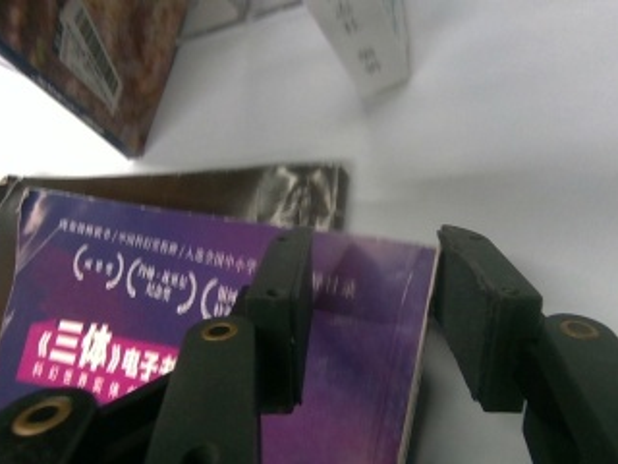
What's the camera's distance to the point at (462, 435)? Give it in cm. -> The distance between the lens and the point at (462, 435) is 10.3cm.
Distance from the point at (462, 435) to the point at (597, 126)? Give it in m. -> The actual distance between the point at (597, 126) and the point at (462, 435) is close to 0.086m.
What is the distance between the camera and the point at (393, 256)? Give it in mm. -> Along the camera's viewing axis, the point at (393, 256) is 99mm out.
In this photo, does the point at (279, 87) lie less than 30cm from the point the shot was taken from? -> yes
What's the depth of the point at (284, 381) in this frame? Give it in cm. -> The distance from the camera to the point at (284, 381) is 7.5cm.
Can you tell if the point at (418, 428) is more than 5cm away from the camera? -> yes
